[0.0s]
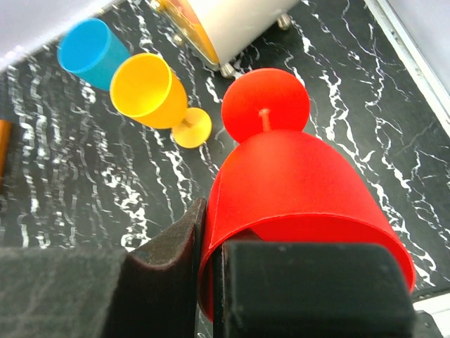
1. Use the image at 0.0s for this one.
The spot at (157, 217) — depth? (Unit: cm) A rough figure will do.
48 cm.
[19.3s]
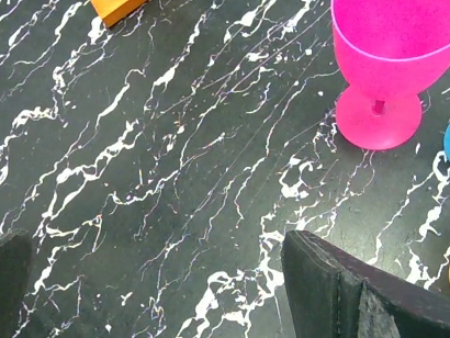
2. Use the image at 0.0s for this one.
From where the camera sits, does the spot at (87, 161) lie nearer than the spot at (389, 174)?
No.
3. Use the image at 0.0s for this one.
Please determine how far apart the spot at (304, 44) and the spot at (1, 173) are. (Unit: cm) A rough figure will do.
67 cm.
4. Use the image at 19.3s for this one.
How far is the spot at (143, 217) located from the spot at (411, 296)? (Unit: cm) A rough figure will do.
38 cm.
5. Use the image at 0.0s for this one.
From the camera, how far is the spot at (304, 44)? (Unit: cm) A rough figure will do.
46 cm.
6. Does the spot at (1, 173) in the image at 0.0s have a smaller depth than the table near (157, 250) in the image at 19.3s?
No.
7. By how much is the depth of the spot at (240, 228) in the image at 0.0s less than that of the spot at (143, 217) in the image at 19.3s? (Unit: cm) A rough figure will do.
36 cm.
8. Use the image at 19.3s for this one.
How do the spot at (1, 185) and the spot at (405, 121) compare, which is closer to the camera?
The spot at (405, 121).
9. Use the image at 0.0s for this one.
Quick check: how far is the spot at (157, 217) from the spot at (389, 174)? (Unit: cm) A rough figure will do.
37 cm.
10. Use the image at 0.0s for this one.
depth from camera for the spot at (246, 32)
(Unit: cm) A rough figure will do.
37 cm.
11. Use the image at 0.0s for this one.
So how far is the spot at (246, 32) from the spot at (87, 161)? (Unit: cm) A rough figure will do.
38 cm.
